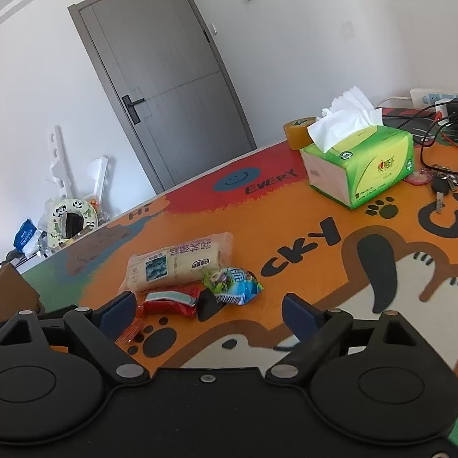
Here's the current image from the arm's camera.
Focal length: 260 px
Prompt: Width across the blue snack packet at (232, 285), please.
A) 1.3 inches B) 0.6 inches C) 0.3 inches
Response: A) 1.3 inches

